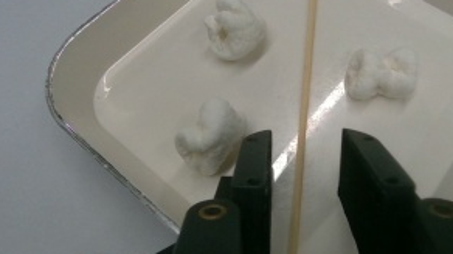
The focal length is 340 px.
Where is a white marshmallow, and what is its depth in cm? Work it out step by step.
Location: (236, 27)
Edge pixels: (211, 48), (249, 10)
Span in the image = sqrt((249 - 211)^2 + (48 - 10)^2) = 54 px
Actual span ≈ 2.1 cm
Depth = focal length * actual span / span in the image = 340 * 2.1 / 54 = 13.2 cm
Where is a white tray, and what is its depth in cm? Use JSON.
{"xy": [137, 72], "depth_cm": 13.9}
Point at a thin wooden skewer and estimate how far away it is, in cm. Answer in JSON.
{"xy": [297, 192], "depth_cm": 11.8}
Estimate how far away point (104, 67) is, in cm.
13.6
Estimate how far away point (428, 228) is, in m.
0.063
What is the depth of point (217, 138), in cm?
10.7
